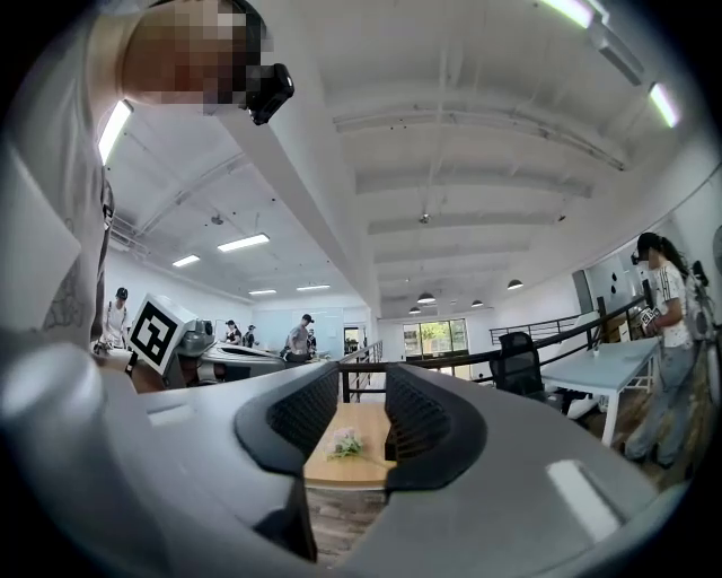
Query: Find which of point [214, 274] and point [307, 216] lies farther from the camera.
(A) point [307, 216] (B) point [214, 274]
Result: B
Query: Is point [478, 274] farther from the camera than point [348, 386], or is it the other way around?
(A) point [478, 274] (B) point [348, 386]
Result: A
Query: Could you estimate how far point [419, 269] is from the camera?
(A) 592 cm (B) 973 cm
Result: A
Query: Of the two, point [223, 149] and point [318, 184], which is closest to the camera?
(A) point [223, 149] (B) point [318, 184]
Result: B
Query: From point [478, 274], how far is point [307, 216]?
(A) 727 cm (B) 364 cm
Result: A
